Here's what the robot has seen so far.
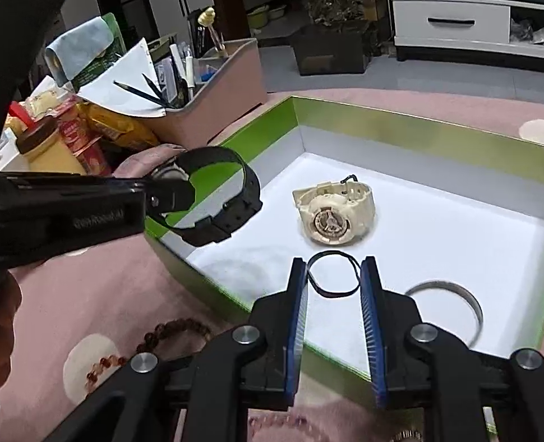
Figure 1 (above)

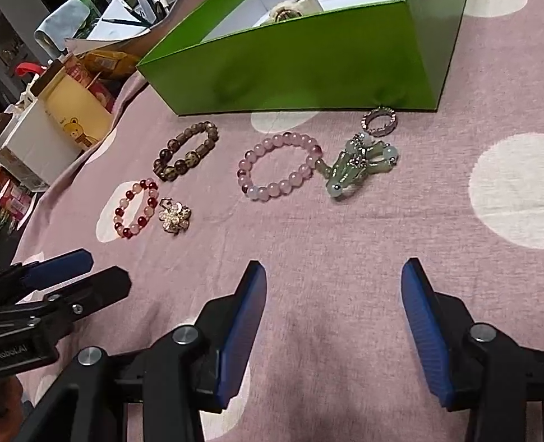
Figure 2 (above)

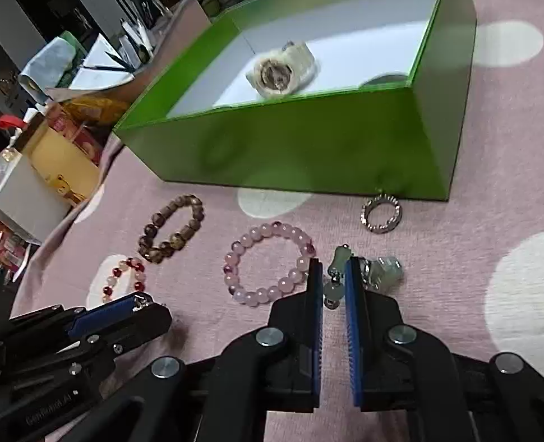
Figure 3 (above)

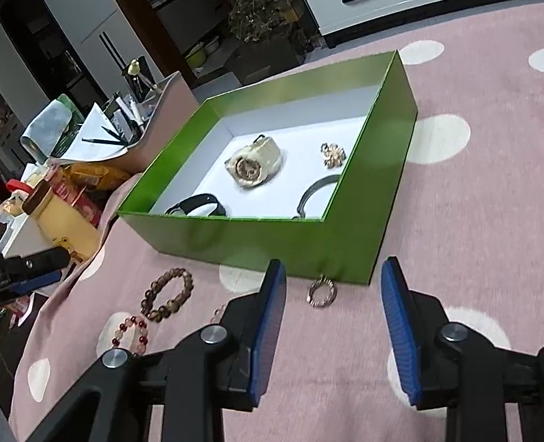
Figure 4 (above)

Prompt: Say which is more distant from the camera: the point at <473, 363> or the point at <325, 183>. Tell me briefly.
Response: The point at <325, 183>, I'd say.

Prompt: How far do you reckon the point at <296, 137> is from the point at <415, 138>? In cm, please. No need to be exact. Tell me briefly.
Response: ~15 cm

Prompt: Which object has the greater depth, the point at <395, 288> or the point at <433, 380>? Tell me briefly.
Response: My answer is the point at <395, 288>.

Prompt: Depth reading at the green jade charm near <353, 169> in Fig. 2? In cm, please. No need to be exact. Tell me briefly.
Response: Around 18 cm.

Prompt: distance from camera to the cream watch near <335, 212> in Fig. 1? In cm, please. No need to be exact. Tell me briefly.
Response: Roughly 26 cm from the viewpoint.

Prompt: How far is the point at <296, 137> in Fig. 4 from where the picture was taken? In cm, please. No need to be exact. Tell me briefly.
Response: Somewhere near 40 cm.

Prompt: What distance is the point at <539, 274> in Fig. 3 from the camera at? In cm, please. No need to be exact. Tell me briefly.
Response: That's 11 cm.

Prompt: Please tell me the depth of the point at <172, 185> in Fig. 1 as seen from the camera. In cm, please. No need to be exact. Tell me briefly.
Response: Somewhere near 19 cm.

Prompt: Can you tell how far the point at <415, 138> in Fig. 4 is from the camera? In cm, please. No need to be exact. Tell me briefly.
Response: I'd say 30 cm.

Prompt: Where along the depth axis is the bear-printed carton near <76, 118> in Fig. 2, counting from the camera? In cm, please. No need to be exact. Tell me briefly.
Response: Looks like 42 cm.

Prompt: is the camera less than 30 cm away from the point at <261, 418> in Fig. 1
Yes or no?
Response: yes

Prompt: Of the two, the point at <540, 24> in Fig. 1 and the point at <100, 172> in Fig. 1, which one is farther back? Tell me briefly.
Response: The more distant is the point at <540, 24> in Fig. 1.

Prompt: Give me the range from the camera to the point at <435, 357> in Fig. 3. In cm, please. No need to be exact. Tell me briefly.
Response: I'd say 7 cm.

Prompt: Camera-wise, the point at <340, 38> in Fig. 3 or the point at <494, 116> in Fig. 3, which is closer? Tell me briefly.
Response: The point at <494, 116> in Fig. 3 is nearer the lens.

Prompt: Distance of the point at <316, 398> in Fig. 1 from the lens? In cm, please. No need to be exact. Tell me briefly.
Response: Close to 20 cm.

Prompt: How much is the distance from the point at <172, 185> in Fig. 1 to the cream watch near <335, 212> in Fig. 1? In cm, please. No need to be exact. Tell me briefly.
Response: Just about 12 cm.

